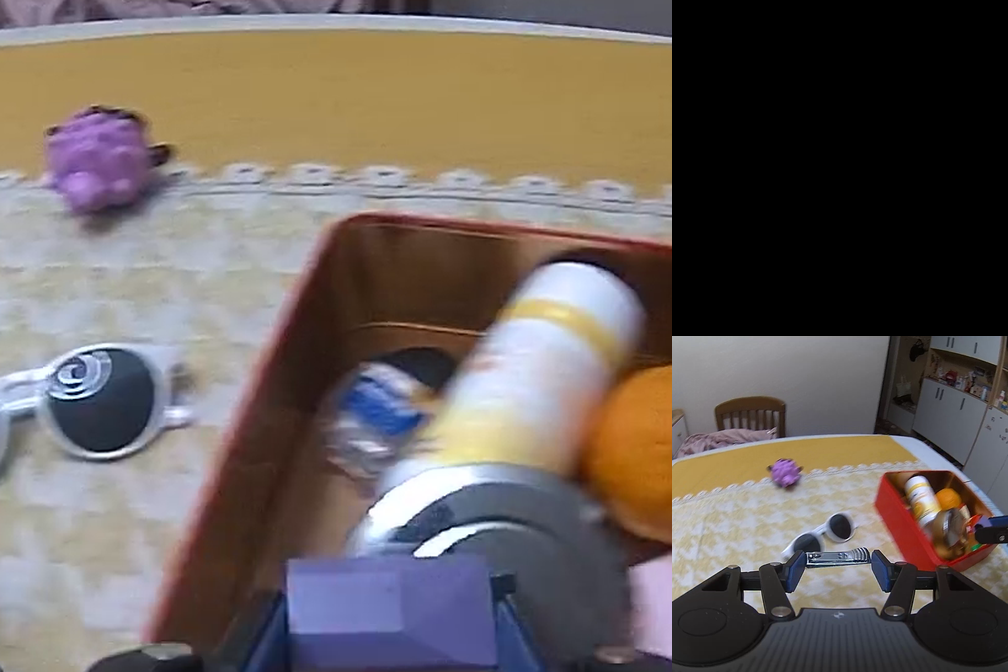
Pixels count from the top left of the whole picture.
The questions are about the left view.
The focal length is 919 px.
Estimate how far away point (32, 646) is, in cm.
27.1
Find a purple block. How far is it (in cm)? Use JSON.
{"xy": [386, 615], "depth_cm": 13.7}
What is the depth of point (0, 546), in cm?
29.8
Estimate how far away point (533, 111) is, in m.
0.47
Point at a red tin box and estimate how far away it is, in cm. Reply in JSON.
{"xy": [221, 545], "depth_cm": 24.5}
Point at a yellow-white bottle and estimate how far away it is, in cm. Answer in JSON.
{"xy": [528, 361], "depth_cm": 27.2}
